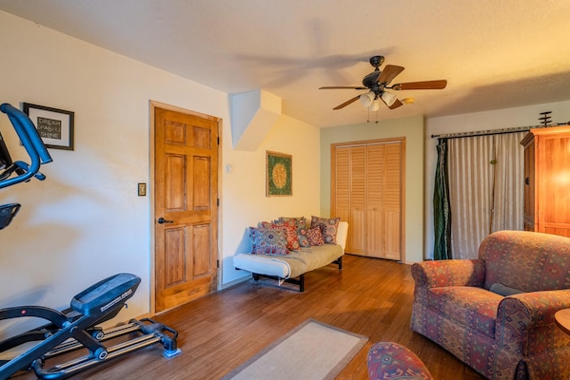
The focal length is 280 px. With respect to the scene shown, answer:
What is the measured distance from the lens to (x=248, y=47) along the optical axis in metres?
2.34

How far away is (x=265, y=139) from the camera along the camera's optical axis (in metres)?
4.27

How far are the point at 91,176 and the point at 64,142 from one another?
328 mm

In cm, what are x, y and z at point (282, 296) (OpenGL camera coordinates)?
(-4, -128, -331)

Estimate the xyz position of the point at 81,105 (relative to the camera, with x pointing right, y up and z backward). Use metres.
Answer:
(-1.70, 0.70, -2.26)

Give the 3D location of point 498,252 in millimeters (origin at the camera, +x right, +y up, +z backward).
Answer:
(1865, -546, -2480)

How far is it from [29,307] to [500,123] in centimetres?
587

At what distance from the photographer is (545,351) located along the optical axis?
175 centimetres

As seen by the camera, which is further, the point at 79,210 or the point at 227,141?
the point at 227,141

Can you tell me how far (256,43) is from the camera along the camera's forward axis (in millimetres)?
2281

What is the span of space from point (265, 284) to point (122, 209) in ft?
6.72

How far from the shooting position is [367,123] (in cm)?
511

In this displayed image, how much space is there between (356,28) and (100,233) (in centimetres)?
269

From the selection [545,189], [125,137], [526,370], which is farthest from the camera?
[545,189]

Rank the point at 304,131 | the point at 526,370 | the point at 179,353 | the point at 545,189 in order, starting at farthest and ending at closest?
the point at 304,131 → the point at 545,189 → the point at 179,353 → the point at 526,370

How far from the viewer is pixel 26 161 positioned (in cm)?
197

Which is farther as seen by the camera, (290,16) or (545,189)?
(545,189)

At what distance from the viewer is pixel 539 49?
2479mm

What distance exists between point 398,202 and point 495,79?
228 cm

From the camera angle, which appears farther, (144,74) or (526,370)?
(144,74)

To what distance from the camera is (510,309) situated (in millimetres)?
1740

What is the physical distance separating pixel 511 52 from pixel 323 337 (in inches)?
119

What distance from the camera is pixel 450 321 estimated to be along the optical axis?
2.13 meters
